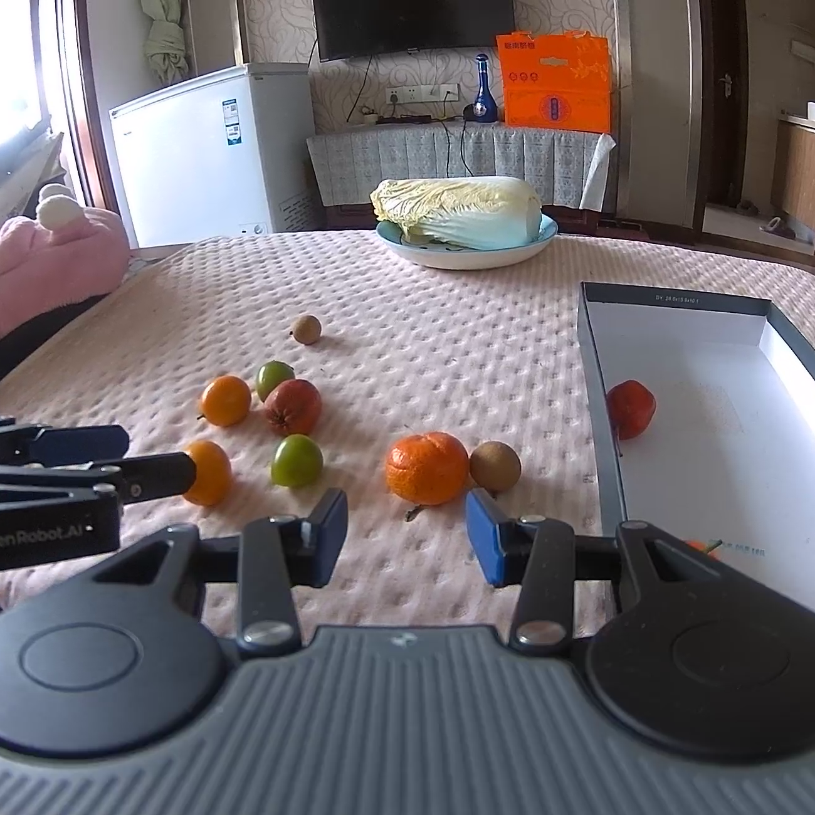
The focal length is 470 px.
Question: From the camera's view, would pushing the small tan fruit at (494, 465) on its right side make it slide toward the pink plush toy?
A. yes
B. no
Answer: A. yes

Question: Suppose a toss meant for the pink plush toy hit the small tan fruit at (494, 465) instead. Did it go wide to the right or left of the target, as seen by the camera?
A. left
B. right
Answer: B. right

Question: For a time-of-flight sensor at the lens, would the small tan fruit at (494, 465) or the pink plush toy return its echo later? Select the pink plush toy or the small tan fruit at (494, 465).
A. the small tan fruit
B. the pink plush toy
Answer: B. the pink plush toy

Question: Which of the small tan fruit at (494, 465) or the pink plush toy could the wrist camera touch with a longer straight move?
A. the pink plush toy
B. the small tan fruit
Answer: A. the pink plush toy

